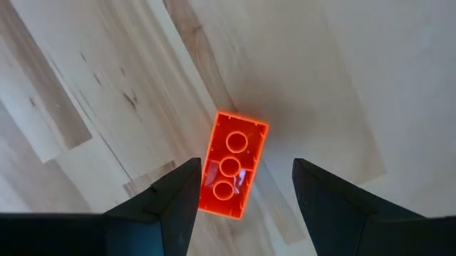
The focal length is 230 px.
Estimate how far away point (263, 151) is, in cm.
16.1
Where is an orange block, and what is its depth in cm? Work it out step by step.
Pixel: (239, 132)
Edges: (206, 158), (255, 172)
Apparent size = sqrt((255 - 206)^2 + (172 - 158)^2) = 51 px
True size: about 3.1 cm
Distance = focal length * true size / apparent size = 230 * 3.1 / 51 = 14.0 cm
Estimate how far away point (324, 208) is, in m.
0.08
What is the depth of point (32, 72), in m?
0.15
